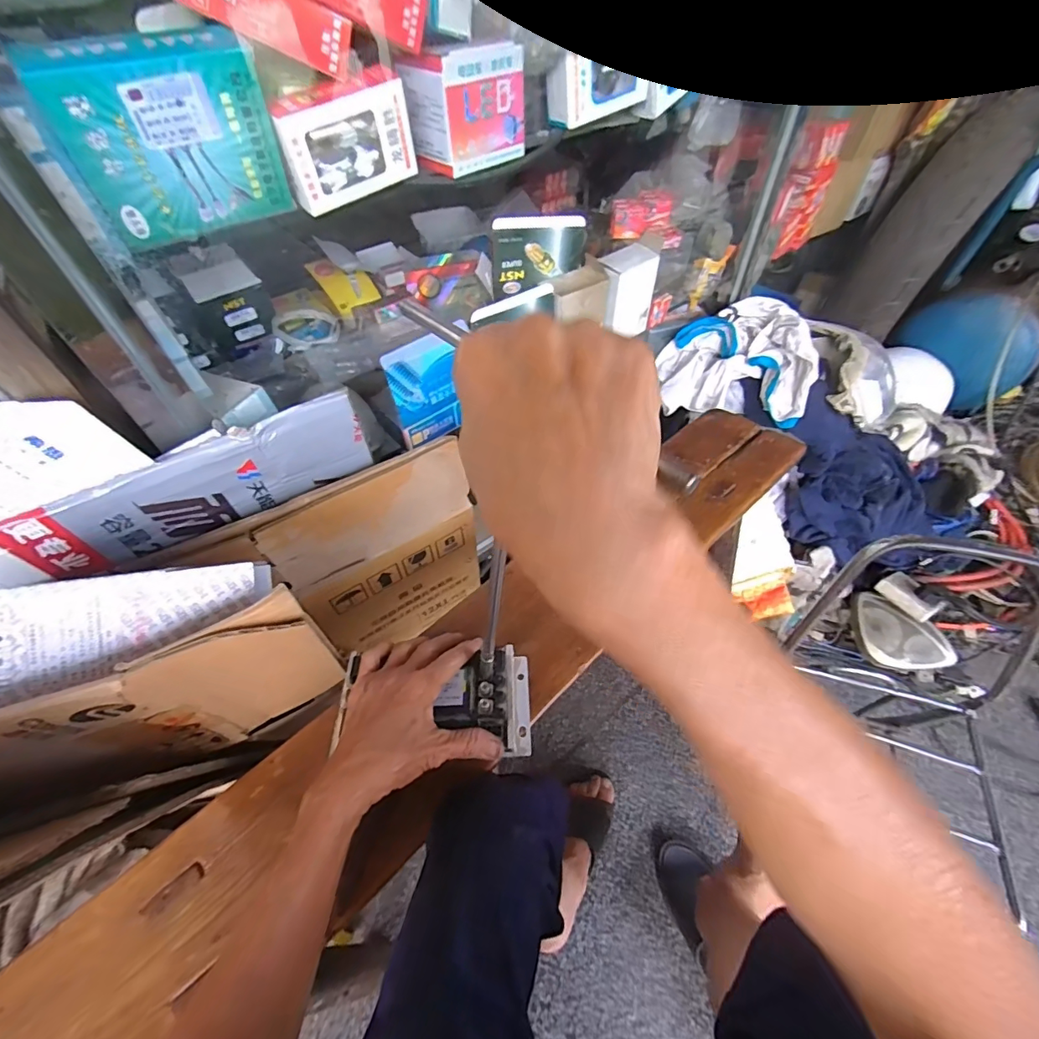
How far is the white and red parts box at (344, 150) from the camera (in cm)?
40.1
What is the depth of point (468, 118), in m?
0.426
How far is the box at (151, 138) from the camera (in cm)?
34.6
